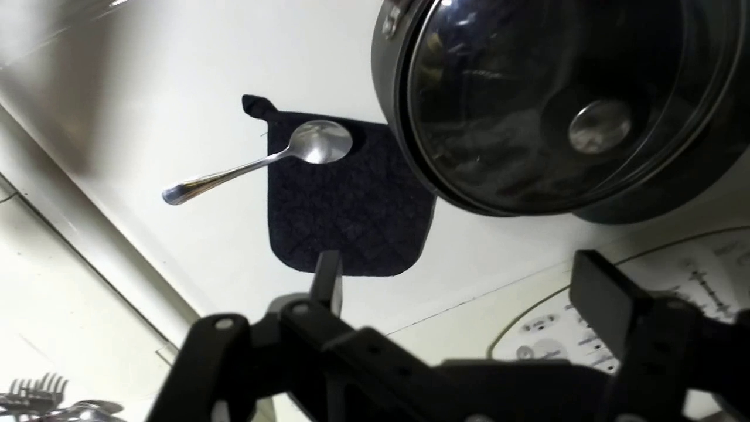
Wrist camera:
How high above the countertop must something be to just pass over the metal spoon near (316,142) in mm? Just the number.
29
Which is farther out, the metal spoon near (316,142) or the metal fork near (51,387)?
metal fork
